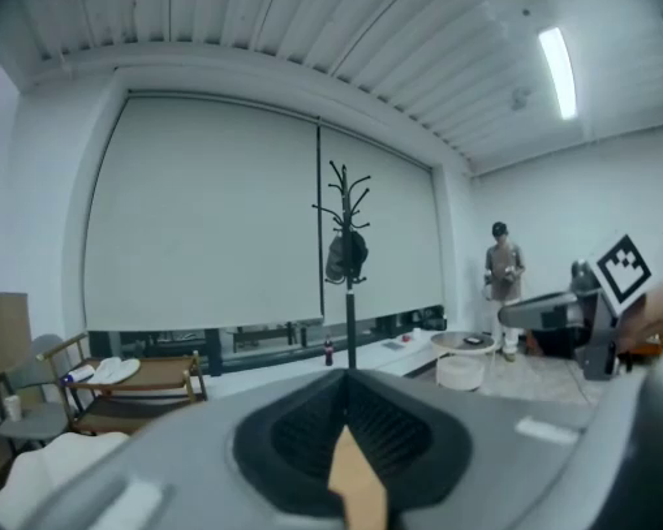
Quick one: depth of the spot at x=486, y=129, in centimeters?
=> 169.9
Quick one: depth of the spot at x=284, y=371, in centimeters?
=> 127.4
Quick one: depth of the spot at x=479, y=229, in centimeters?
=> 251.5
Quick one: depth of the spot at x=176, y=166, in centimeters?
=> 101.3
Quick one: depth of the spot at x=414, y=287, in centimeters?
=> 197.4
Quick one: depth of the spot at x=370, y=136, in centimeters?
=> 177.8
